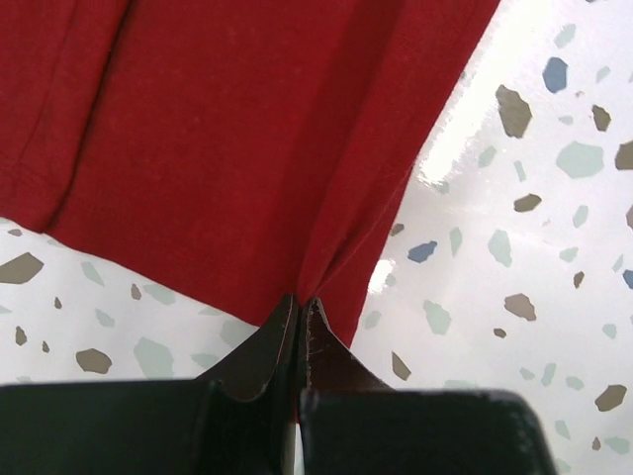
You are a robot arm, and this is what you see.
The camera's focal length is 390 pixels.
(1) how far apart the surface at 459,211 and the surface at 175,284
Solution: 150 mm
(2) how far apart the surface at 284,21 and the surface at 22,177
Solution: 143 mm
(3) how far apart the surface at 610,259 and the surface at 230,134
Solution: 206 mm
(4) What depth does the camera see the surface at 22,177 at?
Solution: 181 mm
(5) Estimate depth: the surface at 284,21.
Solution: 173 mm
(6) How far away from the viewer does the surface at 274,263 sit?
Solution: 197 mm
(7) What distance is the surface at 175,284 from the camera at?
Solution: 198 mm
